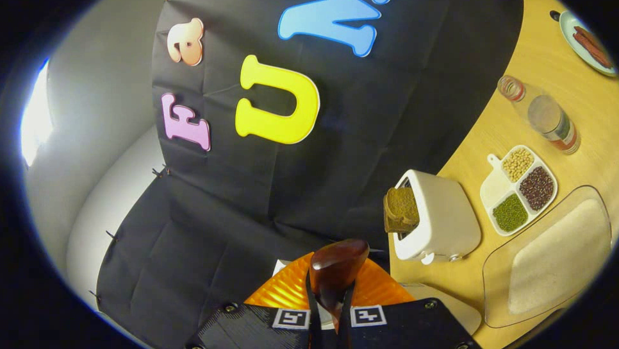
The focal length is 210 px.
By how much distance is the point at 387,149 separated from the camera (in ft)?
1.962

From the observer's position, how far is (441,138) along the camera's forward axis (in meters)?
0.518

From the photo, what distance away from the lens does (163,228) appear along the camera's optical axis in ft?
3.302

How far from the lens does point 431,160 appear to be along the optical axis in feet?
1.882

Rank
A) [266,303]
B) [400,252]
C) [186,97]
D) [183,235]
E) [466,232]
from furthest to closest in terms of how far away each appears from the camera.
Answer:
[183,235], [186,97], [400,252], [466,232], [266,303]

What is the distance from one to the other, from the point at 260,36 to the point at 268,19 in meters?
0.066

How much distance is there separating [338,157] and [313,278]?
23.55 inches

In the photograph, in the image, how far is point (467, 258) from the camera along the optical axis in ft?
1.102

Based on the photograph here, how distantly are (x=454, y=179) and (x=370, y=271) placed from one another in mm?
526

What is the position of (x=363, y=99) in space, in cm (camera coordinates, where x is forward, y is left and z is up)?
(52.2, -14.6, 23.5)

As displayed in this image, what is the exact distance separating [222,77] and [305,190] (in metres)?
0.574

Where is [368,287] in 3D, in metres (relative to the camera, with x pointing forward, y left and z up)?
(0.089, -0.029, -0.067)

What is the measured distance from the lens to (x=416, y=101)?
0.472 m

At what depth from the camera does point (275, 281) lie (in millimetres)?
96

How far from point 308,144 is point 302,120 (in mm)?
95

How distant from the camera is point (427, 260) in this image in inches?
13.47

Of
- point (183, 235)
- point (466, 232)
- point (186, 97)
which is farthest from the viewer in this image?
point (183, 235)

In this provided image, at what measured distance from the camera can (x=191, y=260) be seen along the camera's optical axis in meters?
0.973

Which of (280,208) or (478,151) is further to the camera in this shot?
(280,208)

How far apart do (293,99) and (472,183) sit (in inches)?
22.49

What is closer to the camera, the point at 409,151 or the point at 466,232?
the point at 466,232

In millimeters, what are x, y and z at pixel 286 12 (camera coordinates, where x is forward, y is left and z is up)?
(399, 80, 508)

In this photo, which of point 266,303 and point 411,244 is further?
point 411,244
